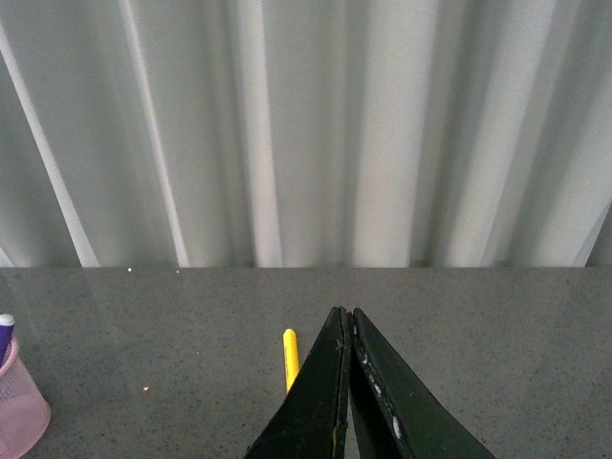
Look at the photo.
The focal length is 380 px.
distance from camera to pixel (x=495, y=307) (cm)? 53.6 cm.
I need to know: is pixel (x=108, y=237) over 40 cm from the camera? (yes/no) Yes.
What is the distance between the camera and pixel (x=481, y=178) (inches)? 21.3 in.
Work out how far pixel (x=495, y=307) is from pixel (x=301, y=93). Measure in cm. 40.0 cm.
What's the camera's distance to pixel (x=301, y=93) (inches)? 19.5 in.
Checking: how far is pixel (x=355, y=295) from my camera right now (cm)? 56.4 cm.
